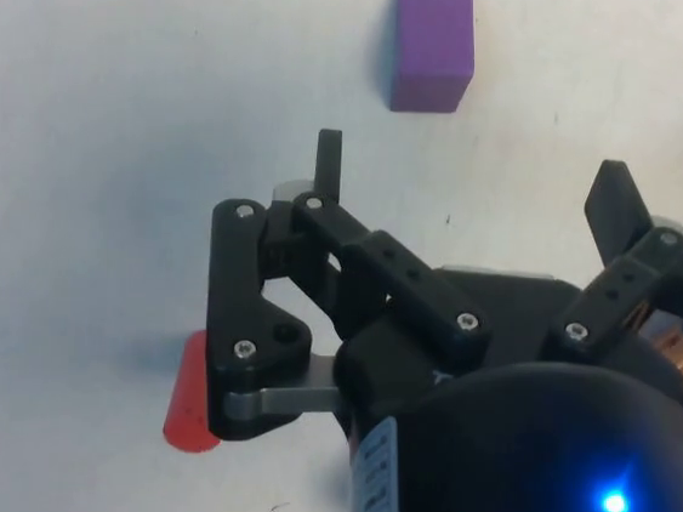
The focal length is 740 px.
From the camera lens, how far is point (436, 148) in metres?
0.338

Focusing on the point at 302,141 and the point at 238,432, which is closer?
the point at 238,432

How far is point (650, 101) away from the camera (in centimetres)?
32.4

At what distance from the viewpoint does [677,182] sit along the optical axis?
348 mm

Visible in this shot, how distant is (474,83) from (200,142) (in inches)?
4.91

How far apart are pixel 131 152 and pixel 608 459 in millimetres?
282

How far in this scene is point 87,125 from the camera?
0.333 m

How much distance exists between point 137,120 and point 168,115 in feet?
0.045

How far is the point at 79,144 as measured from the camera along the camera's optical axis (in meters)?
0.339

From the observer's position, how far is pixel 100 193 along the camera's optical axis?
0.353 metres

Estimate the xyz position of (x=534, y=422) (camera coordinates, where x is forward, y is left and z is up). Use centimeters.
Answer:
(10.9, -2.9, -2.5)

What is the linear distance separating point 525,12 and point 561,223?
0.353ft

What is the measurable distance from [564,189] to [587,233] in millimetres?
30

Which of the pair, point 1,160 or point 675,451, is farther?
point 1,160

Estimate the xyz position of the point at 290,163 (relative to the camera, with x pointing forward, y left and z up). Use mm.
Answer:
(343, 24, 43)

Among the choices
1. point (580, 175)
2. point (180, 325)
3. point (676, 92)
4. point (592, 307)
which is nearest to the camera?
point (592, 307)

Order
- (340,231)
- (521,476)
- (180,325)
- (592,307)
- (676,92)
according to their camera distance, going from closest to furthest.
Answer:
1. (521,476)
2. (592,307)
3. (340,231)
4. (676,92)
5. (180,325)

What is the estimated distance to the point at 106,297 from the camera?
39.1 centimetres

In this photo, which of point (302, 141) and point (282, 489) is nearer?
point (302, 141)

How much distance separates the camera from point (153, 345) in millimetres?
410

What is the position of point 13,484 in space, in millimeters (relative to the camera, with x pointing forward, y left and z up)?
(482, 211, -147)

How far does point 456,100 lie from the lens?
31.0cm

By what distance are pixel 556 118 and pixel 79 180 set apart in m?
0.220
